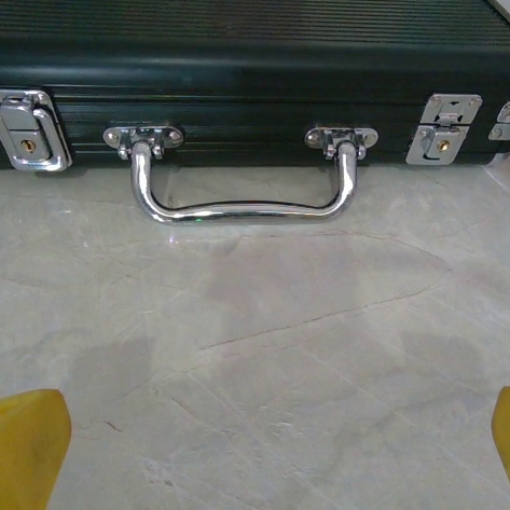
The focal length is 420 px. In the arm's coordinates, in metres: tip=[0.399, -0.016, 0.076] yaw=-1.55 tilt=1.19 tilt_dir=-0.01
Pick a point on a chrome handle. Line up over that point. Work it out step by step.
Chrome handle: at (231, 210)
Spot straight below the gripper: (264, 481)
Error right in the image ≈ -0.018 m
Error up in the image ≈ 0.112 m
Image right, in the arm's axes = (cos(yaw), sin(yaw)) = (cos(-1.55), sin(-1.55)) = (0.021, -1.000)
Image up, in the arm's axes = (-sin(yaw), cos(yaw)) = (1.000, 0.021)
Move = error right × image right + error up × image up = -0.018 × (0.021, -1.000) + 0.112 × (1.000, 0.021) = (0.112, 0.020) m
Target = tip + move = (0.399, -0.016) + (0.112, 0.020) = (0.511, 0.004) m
Distance to move = √(0.112² + 0.020²) = 0.114 m
Lined up to begin with (within 0.02 m)? 0.114 ≥ 0.02, so no
